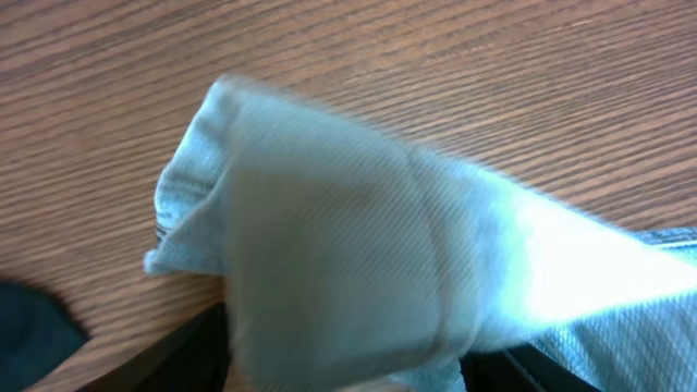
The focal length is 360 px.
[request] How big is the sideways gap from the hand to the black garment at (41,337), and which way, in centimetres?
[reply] 11.0cm left
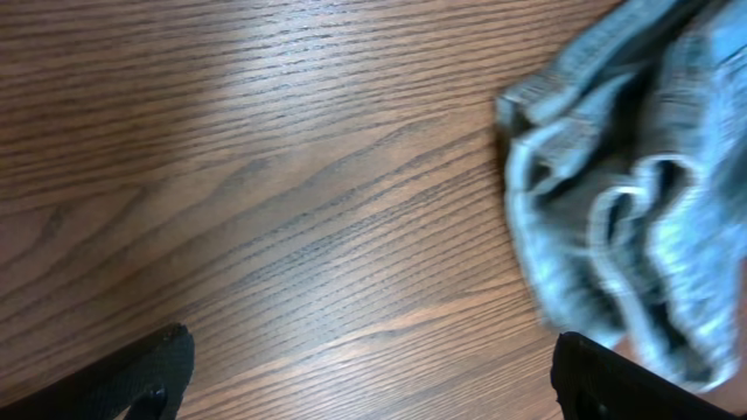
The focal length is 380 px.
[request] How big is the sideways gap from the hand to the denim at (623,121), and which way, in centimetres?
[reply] 16.2cm right
